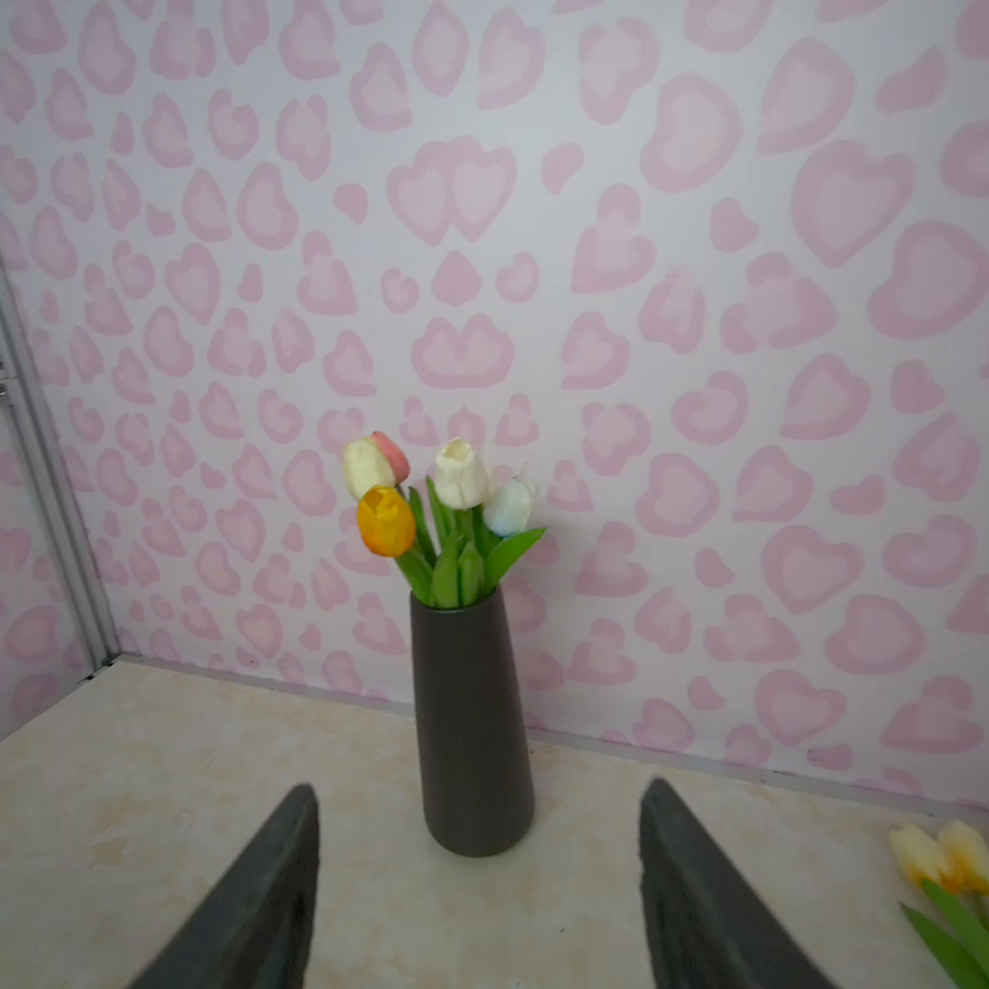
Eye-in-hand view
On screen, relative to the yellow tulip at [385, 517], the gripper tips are lower.
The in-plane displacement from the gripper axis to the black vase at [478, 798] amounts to 0.2 inches to the right and 12.1 inches down.
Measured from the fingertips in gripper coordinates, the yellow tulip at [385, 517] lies 2.0 inches to the left, 2.7 inches down and 8.8 inches forward.
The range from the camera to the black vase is 17.2 inches.
